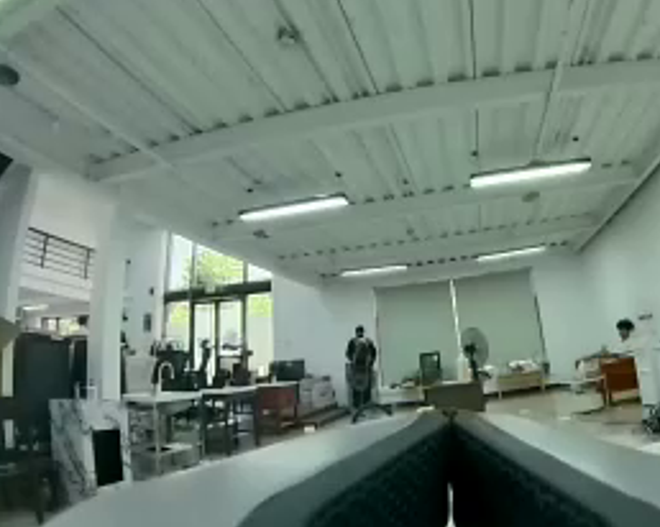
(1) Along the viewing direction, how far away is pixel [208, 234]? Report lengths in metres. Leave out the unit.
Solution: 5.23
(2) depth from camera for pixel [328, 52]
Report lengths in metres. Leave out the unit.
Solution: 2.28
(3) Depth reading at pixel [356, 195]? Report lengths in metres. Leave out the unit.
Solution: 4.50
(4) how far apart pixel [448, 67] and pixel [574, 387]
Report lengths in metres. Leave out the unit.
Solution: 4.53
(5) Does pixel [436, 195] sit beyond the 3 m mark from the camera? Yes or no?
Solution: yes
(6) Could you estimate how far pixel [648, 24] is from the camera? Report lengths in metres. Leave out the unit.
Solution: 1.65
(7) What distance separates pixel [448, 67] from the camera? Report lengths in metres. Leave out the unit.
Solution: 2.35
